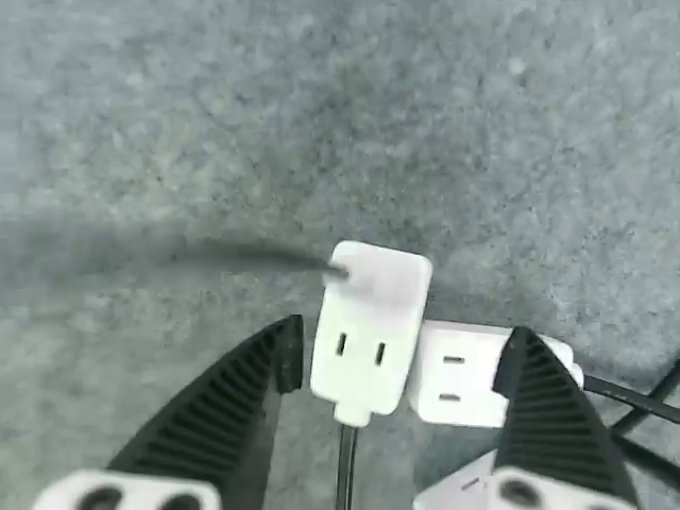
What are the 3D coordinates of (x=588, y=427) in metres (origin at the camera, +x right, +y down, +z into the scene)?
(0.046, 0.032, 0.088)

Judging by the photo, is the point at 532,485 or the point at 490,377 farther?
the point at 490,377

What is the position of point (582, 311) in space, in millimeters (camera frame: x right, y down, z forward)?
(87, 21, 170)

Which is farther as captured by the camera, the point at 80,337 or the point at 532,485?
the point at 80,337

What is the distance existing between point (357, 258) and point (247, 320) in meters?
0.044

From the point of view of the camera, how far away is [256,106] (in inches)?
6.26

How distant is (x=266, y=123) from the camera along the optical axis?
159 mm

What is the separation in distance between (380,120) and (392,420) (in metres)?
0.103

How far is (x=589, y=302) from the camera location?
6.69 inches

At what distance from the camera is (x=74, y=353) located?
160mm

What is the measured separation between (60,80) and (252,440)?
133 millimetres

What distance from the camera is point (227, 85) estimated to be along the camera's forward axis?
0.158 metres

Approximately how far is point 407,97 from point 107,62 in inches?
3.85

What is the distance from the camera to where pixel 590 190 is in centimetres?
16.8

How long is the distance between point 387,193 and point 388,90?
0.034m

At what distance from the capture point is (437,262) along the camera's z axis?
6.52 inches

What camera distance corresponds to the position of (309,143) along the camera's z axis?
0.160m

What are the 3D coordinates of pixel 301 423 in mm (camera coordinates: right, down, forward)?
(-12, 59, 166)

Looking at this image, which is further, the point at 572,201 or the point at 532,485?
the point at 572,201

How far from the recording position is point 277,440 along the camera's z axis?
0.166 metres

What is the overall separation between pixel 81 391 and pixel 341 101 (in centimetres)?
13.0
